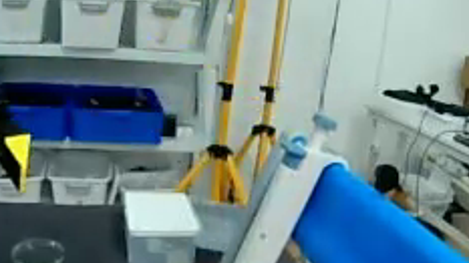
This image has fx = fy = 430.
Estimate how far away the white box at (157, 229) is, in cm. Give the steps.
Physical size ≈ 10.8 cm
Opposite edges: (125, 229), (200, 229)
Size in the image = 200 − 125 = 75 px
Depth = focal length × physical size / size in the image = 430 × 10.8 / 75 = 61.9 cm
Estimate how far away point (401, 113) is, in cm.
225.0
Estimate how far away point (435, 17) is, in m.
2.708
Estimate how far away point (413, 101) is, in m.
2.182
